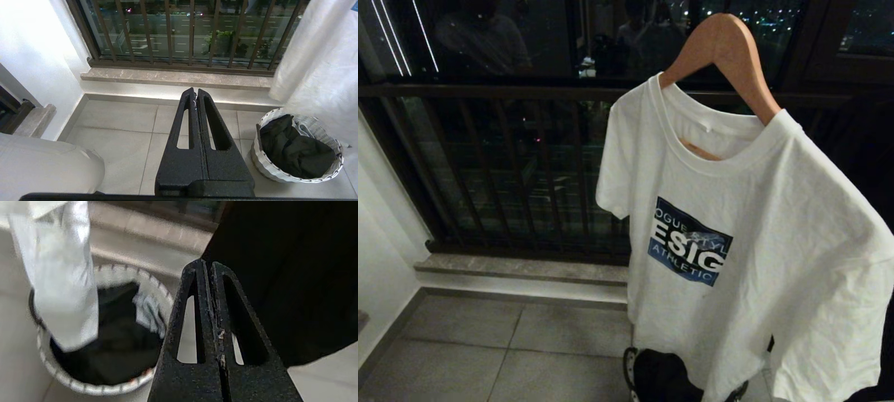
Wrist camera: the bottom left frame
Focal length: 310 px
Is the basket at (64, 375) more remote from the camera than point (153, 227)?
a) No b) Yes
a) No

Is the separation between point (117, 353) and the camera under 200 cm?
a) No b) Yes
b) Yes

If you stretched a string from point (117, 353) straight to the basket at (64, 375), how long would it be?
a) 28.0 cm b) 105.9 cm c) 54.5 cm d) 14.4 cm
d) 14.4 cm

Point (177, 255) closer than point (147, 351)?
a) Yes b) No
b) No

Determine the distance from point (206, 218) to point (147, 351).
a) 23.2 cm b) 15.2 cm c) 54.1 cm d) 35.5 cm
c) 54.1 cm

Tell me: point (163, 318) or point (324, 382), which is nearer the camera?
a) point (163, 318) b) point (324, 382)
a) point (163, 318)

